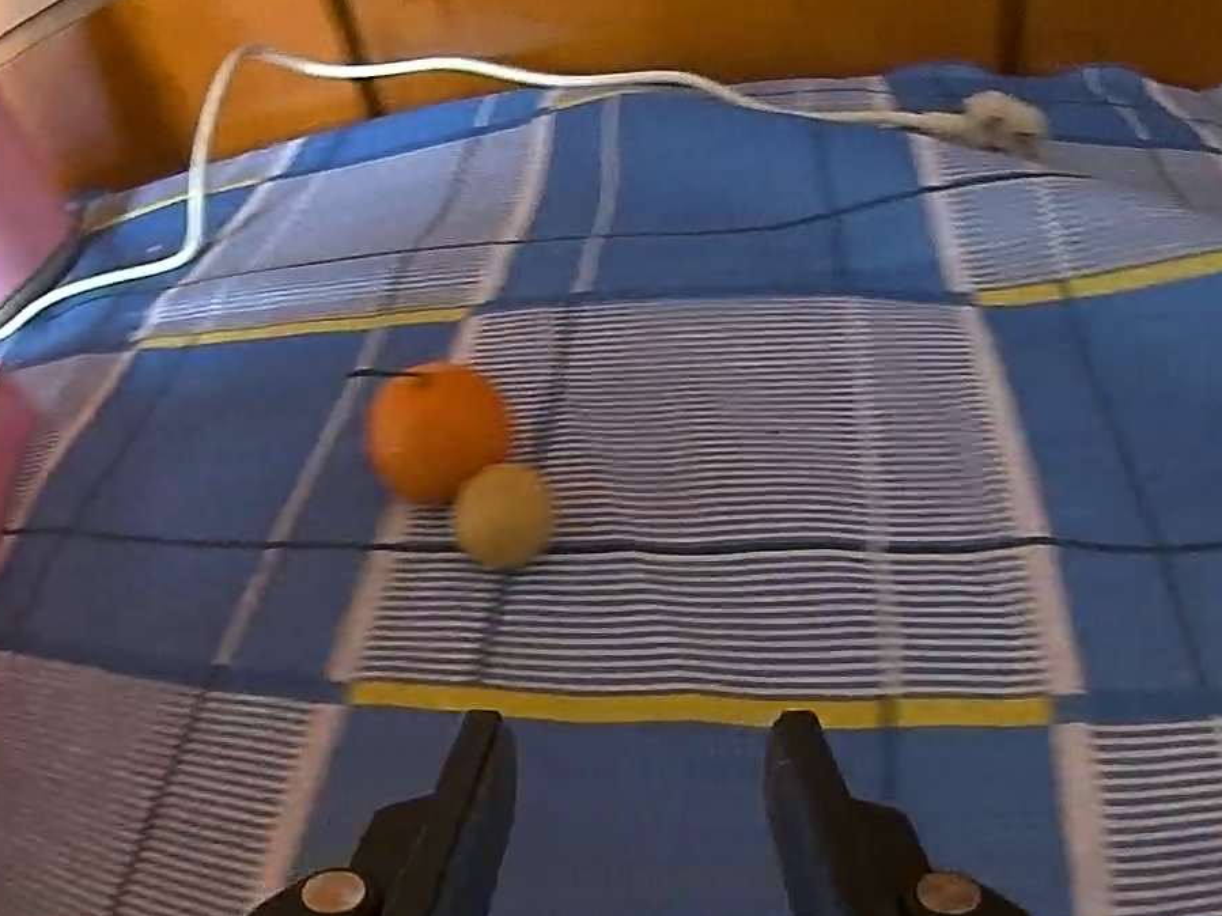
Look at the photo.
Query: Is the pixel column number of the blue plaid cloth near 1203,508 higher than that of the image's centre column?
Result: Yes
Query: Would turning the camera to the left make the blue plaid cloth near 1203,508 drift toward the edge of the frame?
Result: Yes
